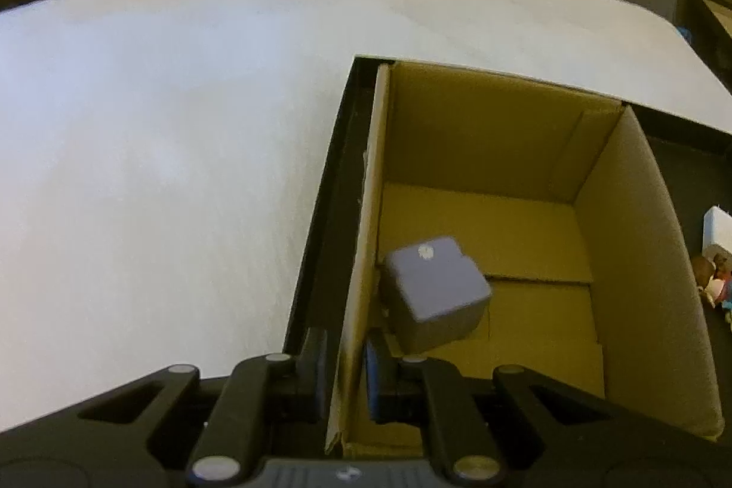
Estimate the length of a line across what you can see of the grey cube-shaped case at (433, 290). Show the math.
Real span ≈ 5.5 cm
Edges: (417, 243), (452, 342)
Span in the image = √((452 − 417)² + (342 − 243)²) = 105 px
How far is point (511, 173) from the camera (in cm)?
27.4
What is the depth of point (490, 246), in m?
0.265
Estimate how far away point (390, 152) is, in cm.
27.4
